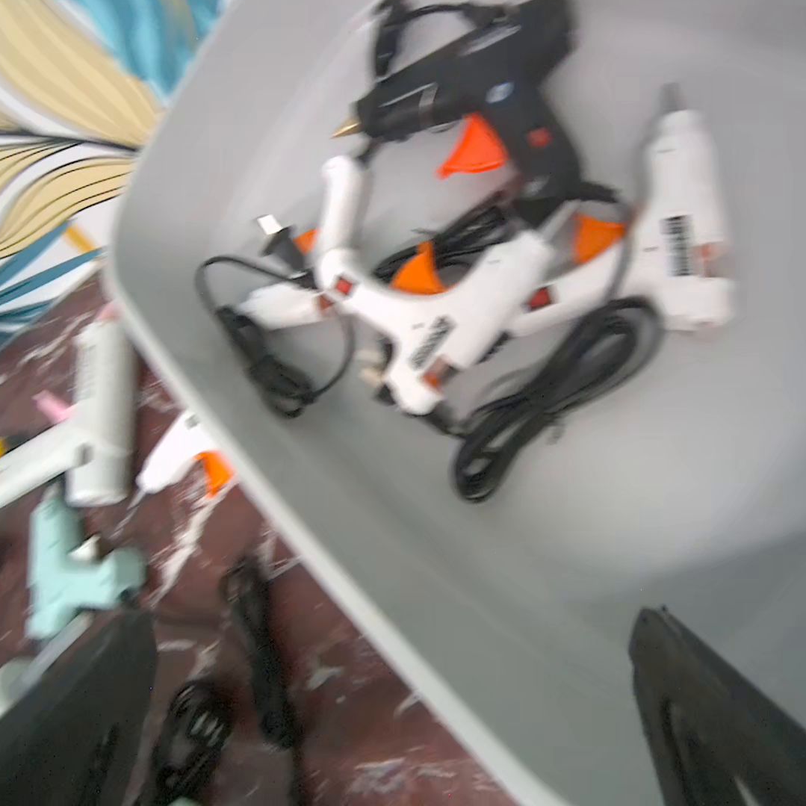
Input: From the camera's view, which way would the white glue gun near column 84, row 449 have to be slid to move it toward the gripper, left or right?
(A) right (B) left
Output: A
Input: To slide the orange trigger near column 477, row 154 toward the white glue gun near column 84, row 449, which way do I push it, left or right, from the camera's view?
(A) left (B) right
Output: A
